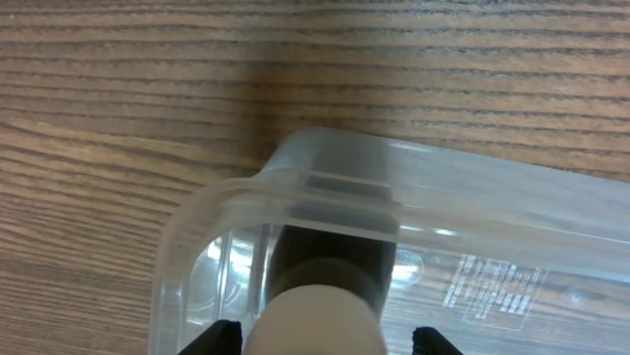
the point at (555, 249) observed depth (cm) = 18.4
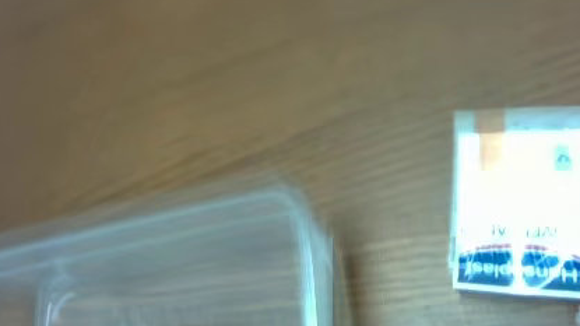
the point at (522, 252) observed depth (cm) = 26.4
